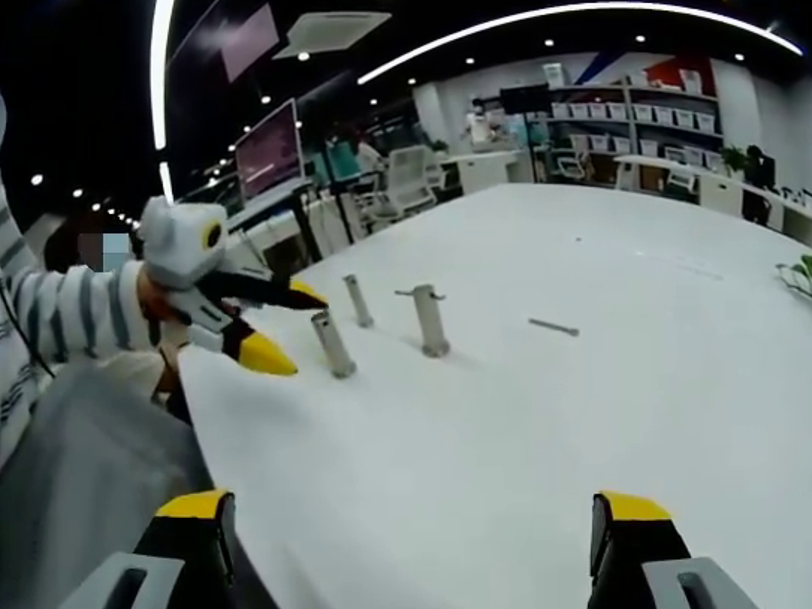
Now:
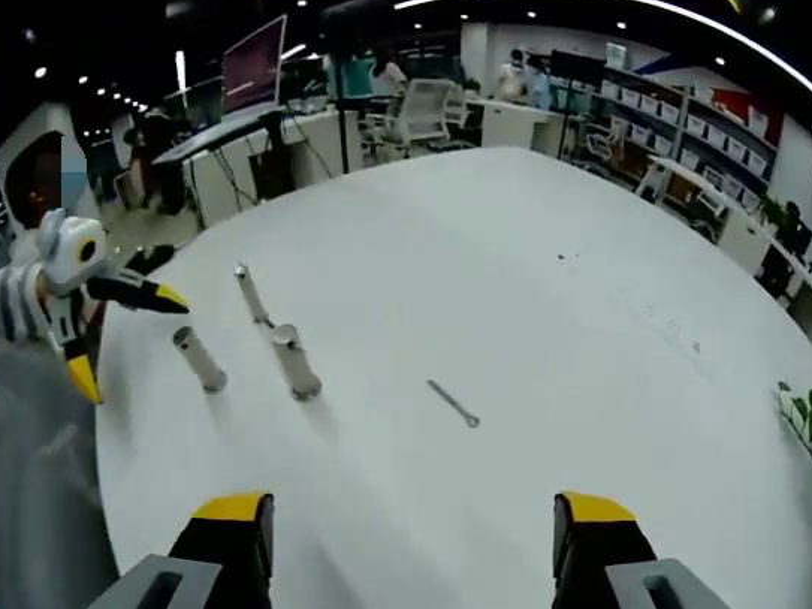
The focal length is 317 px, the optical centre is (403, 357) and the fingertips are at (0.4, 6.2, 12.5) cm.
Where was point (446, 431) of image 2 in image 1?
[558, 343]
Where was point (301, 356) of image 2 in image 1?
[436, 308]
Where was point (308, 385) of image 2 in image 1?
[440, 341]
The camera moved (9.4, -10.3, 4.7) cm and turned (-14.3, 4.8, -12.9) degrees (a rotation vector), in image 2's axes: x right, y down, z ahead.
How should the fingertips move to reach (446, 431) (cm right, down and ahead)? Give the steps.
Match in image 1: (558, 343)
Lens distortion: small
Corrected for the turn = (558, 343) rotated by (14.3, -4.8, 12.9) degrees = (538, 296)
Shift in y = 296 − 431 = -135 px
Pixels from centre = 296 − 357 = -61 px
Depth = (focal length × move down − pixels from centre × move ahead) / shift = (317 × (-10.3) − (-61) × 4.7) / (-135) = (-3265.1 − (-286.7)) / (-135) = -2978.4 / (-135) = 22.1 cm
Right of the camera = (x − centre x) × depth / focal length = (446 − 403) × 22.1 / 317 = 3.0 cm
Down from the camera = (y − centre y) × depth / focal length = (431 − 357) × 22.1 / 317 = 5.2 cm
From the fingertips = (right, down, depth) − fingertips = (3.0, 5.2, 22.1) − (0.4, 6.2, 12.5) = (2.6, -1.0, 9.6) cm
If I closed now, would that point be between the fingertips? no
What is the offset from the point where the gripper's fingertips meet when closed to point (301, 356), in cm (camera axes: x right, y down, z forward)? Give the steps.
Match in image 1: (436, 308)
Lens distortion: small
Corrected for the turn = (436, 308) rotated by (14.3, -4.8, 12.9) degrees = (431, 230)
Shift in x = 431 − 301 = 130 px
Pixels from centre = 431 − 403 = 28 px
Depth = (focal length × move right − pixels from centre × move ahead) / shift = (317 × 9.4 − 28 × 4.7) / 130 = (2979.8 − 131.6) / 130 = 2848.2 / 130 = 21.9 cm
Right of the camera ≈ -7.4 cm
Down from the camera ≈ 0.0 cm
From the fingertips = (right, down, depth) − fingertips = (-7.4, 0.0, 21.9) − (0.4, 6.2, 12.5) = (-7.8, -6.2, 9.4) cm
If I closed now, would that point be between the fingertips? no
